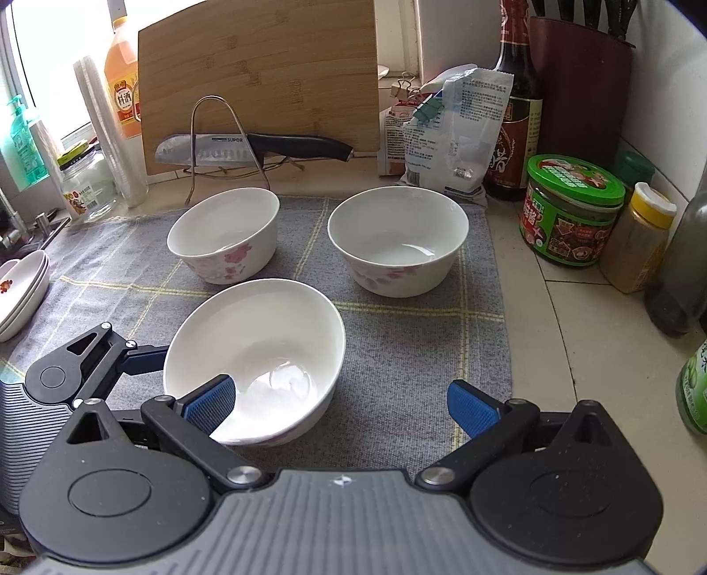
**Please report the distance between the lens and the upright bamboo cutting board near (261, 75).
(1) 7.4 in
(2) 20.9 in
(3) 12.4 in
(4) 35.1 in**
3

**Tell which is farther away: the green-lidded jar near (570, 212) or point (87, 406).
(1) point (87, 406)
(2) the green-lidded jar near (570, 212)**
2

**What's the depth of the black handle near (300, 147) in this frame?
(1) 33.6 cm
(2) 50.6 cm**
1

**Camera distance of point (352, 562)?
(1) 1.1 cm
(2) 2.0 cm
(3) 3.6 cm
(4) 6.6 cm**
3

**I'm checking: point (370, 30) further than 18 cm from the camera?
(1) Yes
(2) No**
1

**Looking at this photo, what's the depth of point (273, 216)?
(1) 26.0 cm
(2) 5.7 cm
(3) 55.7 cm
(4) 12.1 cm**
1

